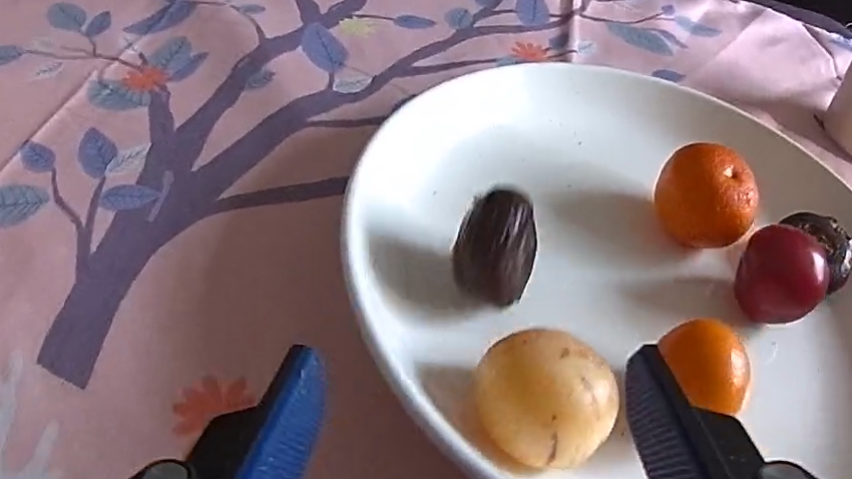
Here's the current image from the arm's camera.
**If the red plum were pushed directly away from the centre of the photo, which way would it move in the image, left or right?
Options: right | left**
right

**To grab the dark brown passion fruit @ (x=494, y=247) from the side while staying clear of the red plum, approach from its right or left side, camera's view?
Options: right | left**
left

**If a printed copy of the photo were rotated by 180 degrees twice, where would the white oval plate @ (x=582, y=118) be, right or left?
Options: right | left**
right

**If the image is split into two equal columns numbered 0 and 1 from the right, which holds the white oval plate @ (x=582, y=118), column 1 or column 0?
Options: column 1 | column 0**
column 0

